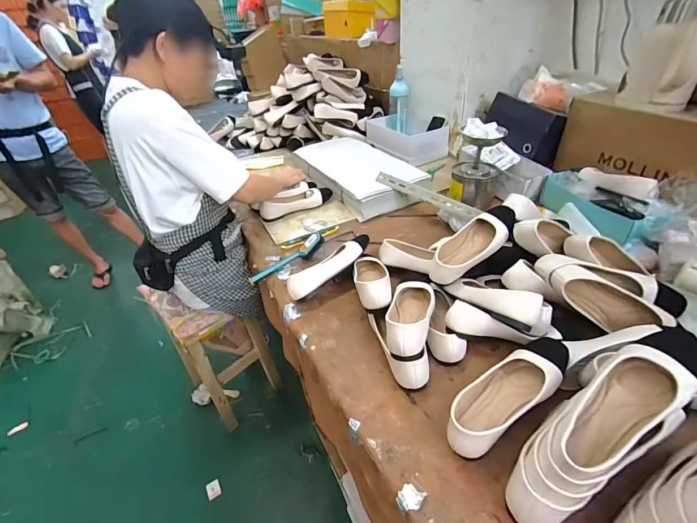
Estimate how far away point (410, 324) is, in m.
0.59
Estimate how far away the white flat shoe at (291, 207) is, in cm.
107.3
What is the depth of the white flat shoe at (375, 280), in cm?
74.5
